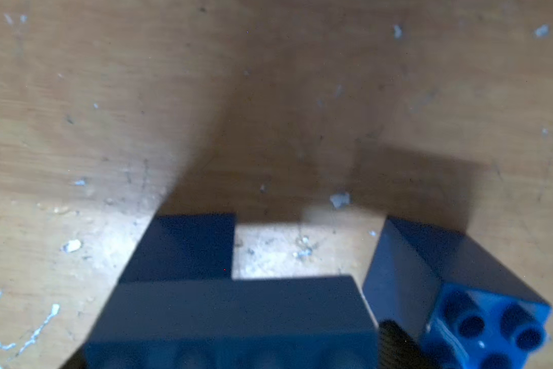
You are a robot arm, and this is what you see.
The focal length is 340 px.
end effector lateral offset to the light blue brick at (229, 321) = 0.2 cm to the left
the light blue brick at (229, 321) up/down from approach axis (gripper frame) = 2.9 cm up
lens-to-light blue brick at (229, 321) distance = 6.7 cm
